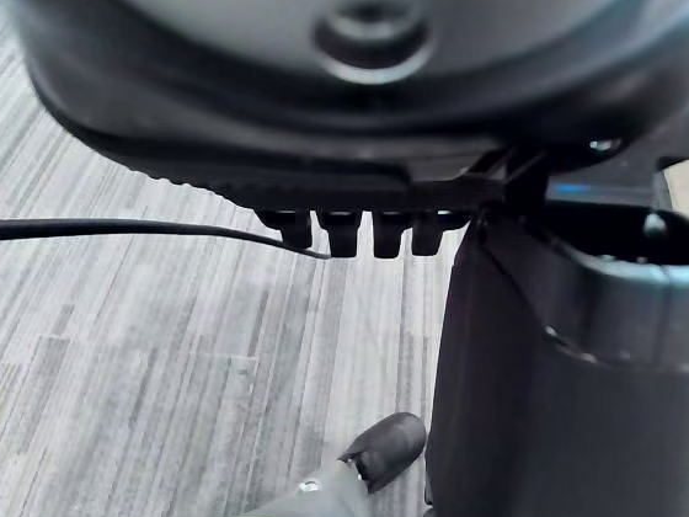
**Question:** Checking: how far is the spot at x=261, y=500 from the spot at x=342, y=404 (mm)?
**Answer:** Looks like 165mm.

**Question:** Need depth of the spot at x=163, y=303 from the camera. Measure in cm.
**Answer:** Looks like 61.9cm.

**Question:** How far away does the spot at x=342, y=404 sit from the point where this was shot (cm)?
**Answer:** 55.4cm.

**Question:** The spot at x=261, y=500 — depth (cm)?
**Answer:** Close to 50.6cm.

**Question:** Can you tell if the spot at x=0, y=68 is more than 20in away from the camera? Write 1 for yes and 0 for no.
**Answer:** 1

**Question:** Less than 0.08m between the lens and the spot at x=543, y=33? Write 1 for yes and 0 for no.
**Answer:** 1

